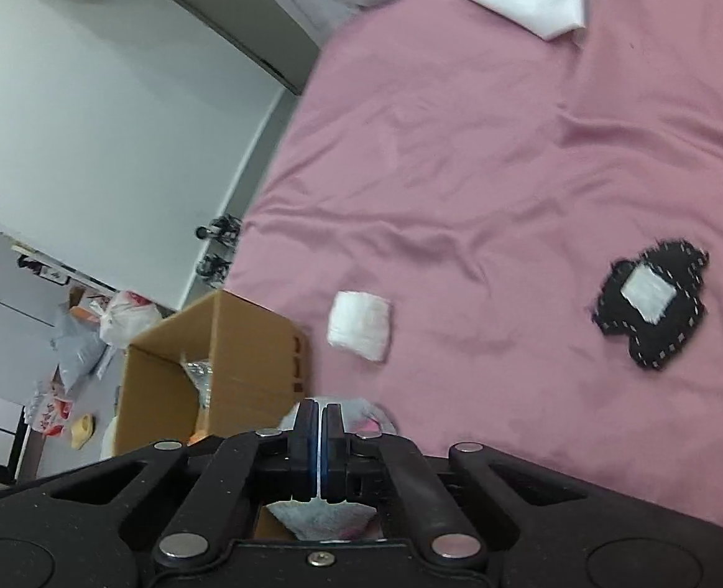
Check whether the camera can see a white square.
yes

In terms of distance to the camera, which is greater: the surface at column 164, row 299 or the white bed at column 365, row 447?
not in view

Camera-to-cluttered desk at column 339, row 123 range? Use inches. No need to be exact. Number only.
not in this picture

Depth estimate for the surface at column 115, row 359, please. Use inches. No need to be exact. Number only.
69

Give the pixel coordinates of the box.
column 247, row 351

